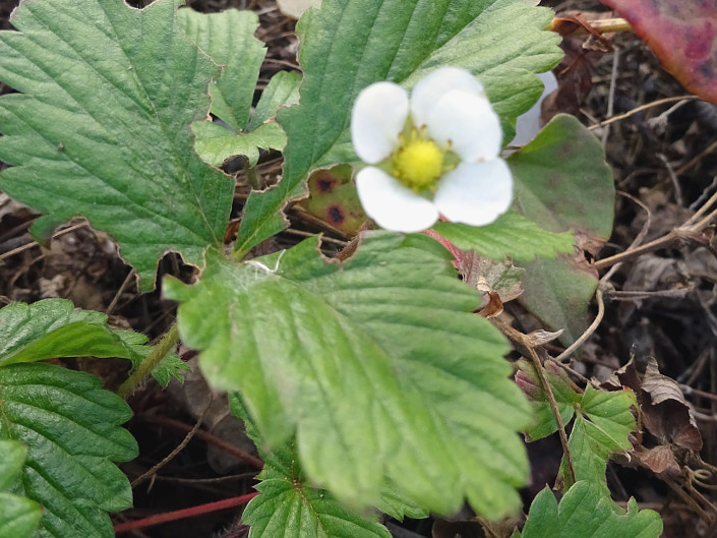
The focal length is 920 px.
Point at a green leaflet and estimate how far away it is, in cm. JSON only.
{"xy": [365, 373], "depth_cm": 10.6}
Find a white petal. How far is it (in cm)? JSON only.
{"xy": [393, 202], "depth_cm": 11.2}
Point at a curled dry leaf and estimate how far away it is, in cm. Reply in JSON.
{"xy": [660, 416], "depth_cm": 16.1}
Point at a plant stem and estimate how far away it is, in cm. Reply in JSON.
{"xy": [150, 362], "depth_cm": 13.3}
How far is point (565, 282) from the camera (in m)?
0.164
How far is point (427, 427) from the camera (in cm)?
10.4
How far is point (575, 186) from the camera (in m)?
0.175
